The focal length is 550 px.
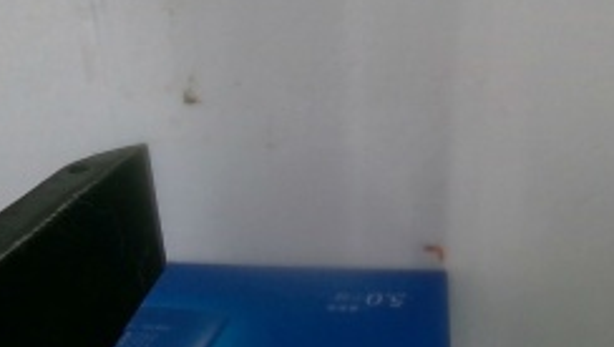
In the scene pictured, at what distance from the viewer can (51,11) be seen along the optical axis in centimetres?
26.2

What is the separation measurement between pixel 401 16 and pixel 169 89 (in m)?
0.11

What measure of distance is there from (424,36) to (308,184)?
8.8 centimetres

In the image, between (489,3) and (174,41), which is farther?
(174,41)

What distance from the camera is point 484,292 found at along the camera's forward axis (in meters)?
0.26

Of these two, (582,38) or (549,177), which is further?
(549,177)

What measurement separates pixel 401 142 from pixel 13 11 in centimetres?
19.0

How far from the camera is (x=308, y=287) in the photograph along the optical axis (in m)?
0.26

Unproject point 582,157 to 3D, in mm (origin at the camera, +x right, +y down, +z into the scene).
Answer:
(122, -7, 230)

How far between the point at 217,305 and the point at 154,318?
26mm

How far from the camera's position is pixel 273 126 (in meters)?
0.26

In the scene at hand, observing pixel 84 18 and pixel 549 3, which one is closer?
pixel 549 3

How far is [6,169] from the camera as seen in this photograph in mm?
297

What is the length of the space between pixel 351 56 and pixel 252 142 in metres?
0.06

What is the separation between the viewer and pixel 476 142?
0.24 m

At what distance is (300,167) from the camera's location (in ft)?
0.85

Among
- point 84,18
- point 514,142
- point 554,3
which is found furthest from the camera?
point 84,18

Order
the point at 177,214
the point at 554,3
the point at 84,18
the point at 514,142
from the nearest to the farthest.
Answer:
the point at 554,3
the point at 514,142
the point at 84,18
the point at 177,214

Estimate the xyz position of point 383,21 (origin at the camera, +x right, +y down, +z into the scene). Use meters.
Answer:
(0.033, -0.066, 0.230)

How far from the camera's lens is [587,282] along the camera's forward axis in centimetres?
24.9

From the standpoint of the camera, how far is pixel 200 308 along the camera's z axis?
25.3 cm

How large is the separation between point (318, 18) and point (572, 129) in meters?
0.12

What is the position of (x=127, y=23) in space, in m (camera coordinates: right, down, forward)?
(-0.081, -0.068, 0.256)
